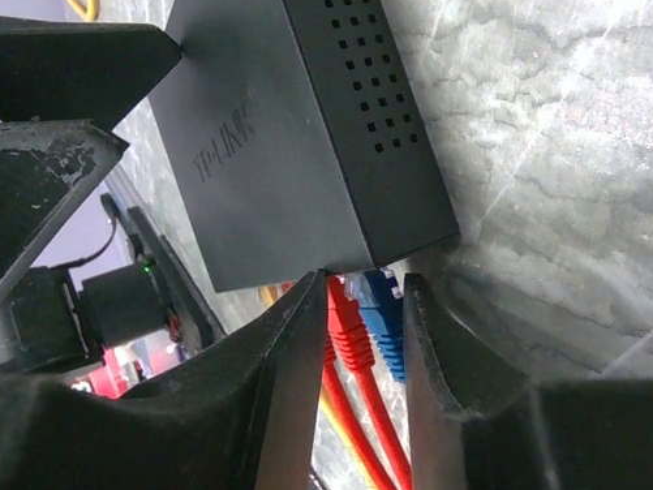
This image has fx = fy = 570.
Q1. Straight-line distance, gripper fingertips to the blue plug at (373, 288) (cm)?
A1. 0.4cm in a straight line.

